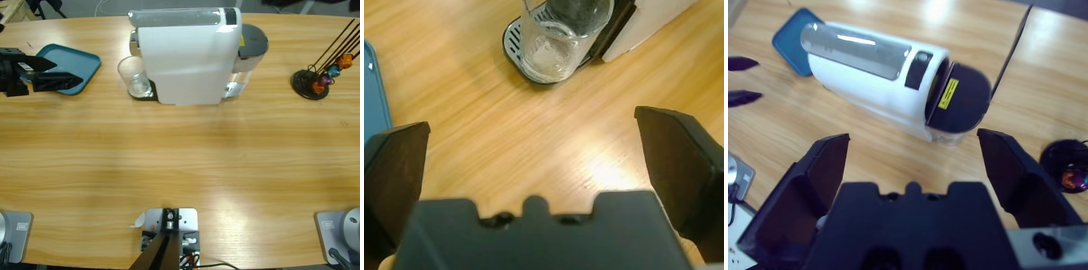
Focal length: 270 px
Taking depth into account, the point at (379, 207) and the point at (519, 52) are 0.230 meters apart.
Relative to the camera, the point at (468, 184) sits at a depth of 0.265 meters.
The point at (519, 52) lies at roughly 0.280 meters from the camera.
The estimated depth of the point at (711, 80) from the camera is 0.349 meters.
